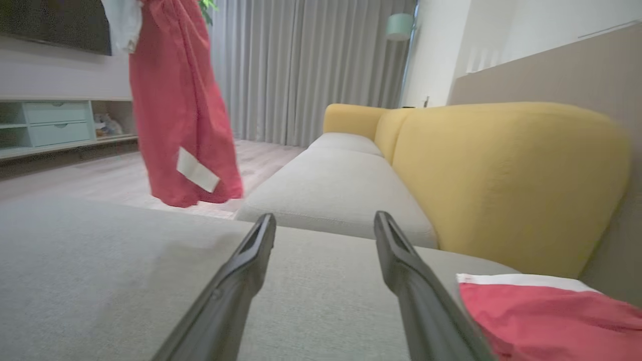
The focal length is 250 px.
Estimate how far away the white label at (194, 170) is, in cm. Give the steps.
True size ≈ 6.3 cm
Edges: (178, 157), (215, 187)
Apparent size = √((215 - 178)² + (187 - 157)²) = 48 px
Depth = focal length × true size / apparent size = 250 × 6.3 / 48 = 32.8 cm
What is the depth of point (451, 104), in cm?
163.1
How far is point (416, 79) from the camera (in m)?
2.651
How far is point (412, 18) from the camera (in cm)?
271.9
